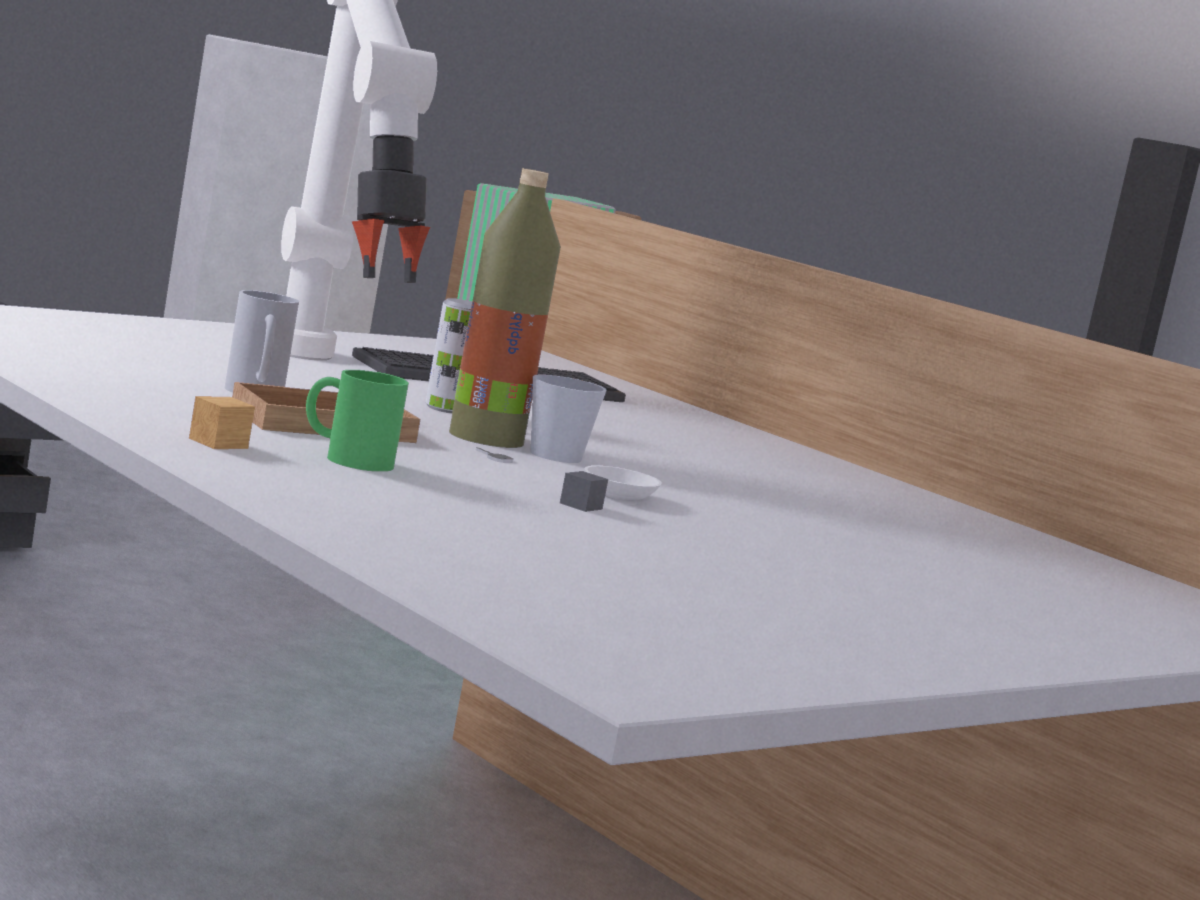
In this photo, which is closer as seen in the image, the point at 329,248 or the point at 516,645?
the point at 516,645

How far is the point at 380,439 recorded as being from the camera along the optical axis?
195.0 centimetres

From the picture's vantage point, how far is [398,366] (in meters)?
2.544

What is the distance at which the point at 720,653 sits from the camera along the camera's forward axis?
1541mm

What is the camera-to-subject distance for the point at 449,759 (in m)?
3.112

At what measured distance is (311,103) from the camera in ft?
15.281

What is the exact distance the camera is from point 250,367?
2.211 metres

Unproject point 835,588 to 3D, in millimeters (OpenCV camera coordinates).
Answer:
(223, 131, 1839)

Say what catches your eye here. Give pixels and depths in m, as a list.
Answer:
- block (221, 422): 1.913 m

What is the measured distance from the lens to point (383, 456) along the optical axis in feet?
6.423

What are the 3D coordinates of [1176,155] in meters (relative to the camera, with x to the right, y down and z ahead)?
(0.944, -0.482, 3.184)

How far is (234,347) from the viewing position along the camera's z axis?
2.220m

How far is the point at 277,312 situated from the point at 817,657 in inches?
34.84

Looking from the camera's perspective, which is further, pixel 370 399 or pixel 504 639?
pixel 370 399

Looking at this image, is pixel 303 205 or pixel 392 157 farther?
pixel 303 205

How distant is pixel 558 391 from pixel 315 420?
30.2cm

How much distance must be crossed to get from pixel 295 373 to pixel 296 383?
0.070 metres

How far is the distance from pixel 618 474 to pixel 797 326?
24.87 inches
